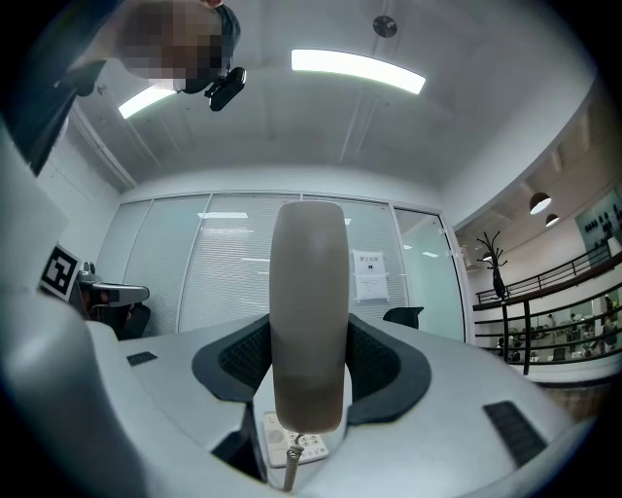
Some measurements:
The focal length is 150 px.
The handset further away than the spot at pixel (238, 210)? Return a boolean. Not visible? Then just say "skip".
false
